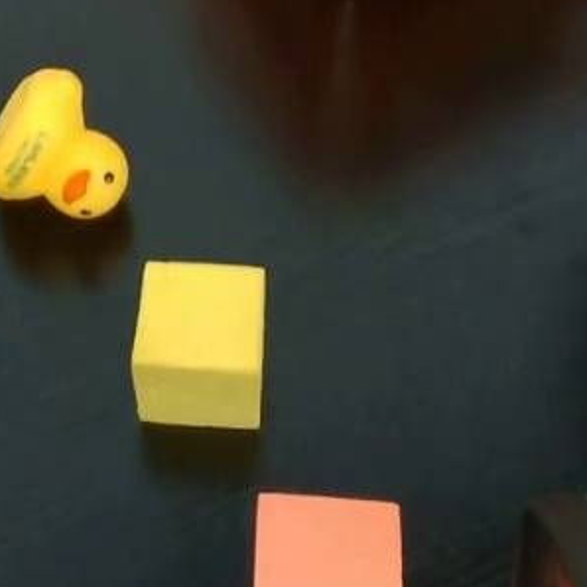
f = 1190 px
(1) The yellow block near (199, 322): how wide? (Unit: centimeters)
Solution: The true width of the yellow block near (199, 322) is 3.8 centimeters.
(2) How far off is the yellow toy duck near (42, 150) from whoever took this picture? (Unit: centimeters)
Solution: Measured from the camera, the yellow toy duck near (42, 150) is 40.0 centimeters away.
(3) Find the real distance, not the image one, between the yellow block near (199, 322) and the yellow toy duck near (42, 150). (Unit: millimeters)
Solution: The direct distance between the yellow block near (199, 322) and the yellow toy duck near (42, 150) works out to 89 millimeters.
